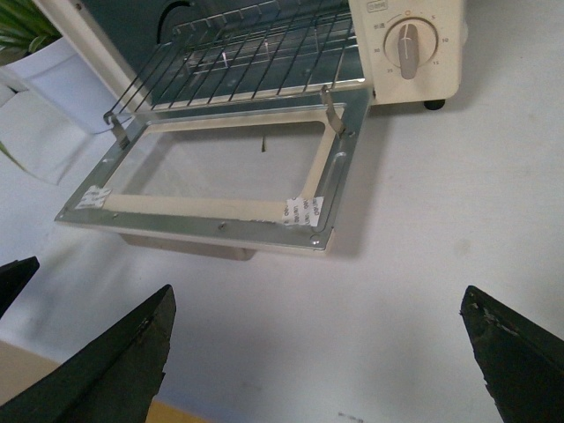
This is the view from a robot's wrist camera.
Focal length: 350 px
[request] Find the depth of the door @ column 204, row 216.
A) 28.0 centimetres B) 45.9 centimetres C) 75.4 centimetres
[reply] A
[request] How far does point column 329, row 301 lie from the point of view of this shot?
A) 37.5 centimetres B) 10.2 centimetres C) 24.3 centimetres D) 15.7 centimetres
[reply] C
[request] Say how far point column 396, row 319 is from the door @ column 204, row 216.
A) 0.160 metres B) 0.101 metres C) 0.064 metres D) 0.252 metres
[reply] A
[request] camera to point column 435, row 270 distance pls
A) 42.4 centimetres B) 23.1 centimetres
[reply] B
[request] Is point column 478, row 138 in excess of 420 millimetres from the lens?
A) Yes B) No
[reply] B
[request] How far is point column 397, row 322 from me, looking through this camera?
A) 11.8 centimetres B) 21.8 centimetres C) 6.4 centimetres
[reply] B
